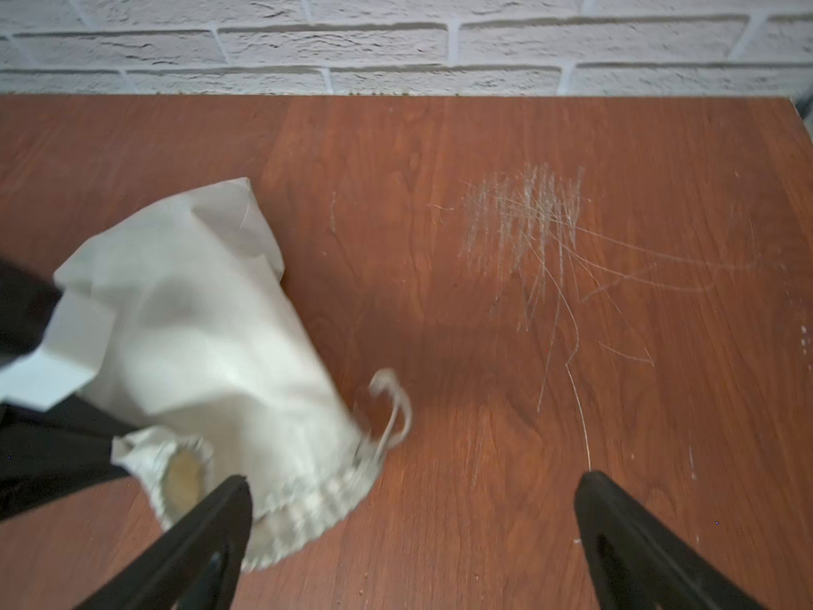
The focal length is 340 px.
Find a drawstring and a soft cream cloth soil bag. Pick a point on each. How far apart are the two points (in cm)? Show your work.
Drawstring: at (384, 384), depth ≈ 29.1 cm
Soft cream cloth soil bag: at (212, 371), depth ≈ 23.1 cm
Difference across the image ≈ 11.2 cm
Depth difference = 29.1 - 23.1 = 6.0 cm
Distance = sqrt(difference across the image^2 + depth difference^2) = sqrt(11.2^2 + 6.0^2) = 12.7 cm
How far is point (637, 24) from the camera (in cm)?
37.5
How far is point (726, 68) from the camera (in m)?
0.398
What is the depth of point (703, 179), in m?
0.356
